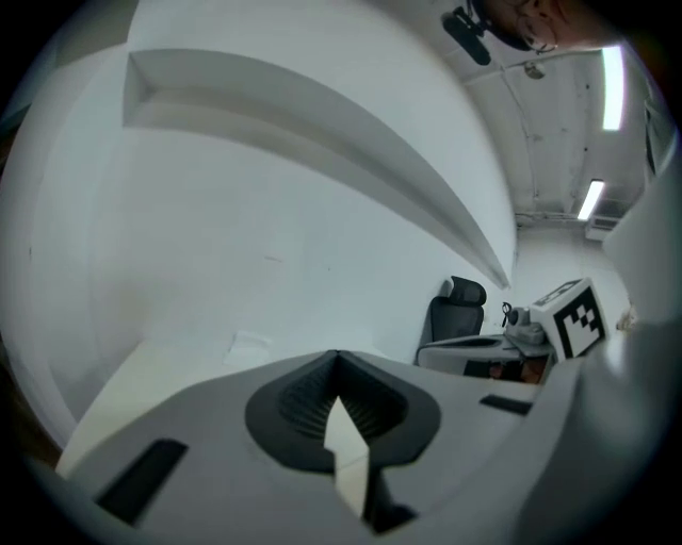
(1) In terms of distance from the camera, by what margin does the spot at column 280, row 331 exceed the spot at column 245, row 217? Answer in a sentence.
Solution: Behind the spot at column 245, row 217, at a greater camera distance, sits the spot at column 280, row 331, by 3.2 in.
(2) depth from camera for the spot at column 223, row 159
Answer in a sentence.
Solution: The z-distance from the camera to the spot at column 223, row 159 is 12.3 in.
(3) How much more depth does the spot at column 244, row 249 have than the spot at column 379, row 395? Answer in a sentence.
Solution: The spot at column 244, row 249 is farther from the camera than the spot at column 379, row 395 by 12.4 in.
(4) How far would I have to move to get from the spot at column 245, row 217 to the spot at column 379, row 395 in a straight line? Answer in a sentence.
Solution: The spot at column 379, row 395 lies at a distance from the spot at column 245, row 217 of about 17.8 in.
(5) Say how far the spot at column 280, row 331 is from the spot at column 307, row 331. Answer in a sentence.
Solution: The actual distance between the spot at column 280, row 331 and the spot at column 307, row 331 is close to 3.4 in.
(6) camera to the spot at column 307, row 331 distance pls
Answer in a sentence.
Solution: The range from the camera to the spot at column 307, row 331 is 19.6 in.
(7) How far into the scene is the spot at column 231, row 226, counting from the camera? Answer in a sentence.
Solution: The spot at column 231, row 226 is at a depth of 14.0 in.
